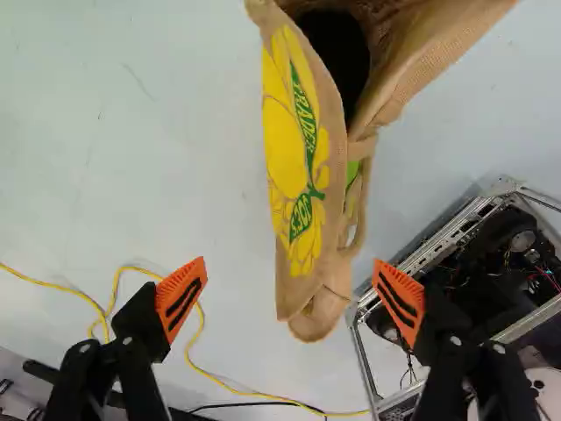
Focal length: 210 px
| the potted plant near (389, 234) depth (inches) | no potted plant in view |
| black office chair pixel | not in this picture |
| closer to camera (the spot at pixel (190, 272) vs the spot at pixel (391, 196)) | spot at pixel (190, 272) |
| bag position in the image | (302, 175) |
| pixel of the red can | not in frame |
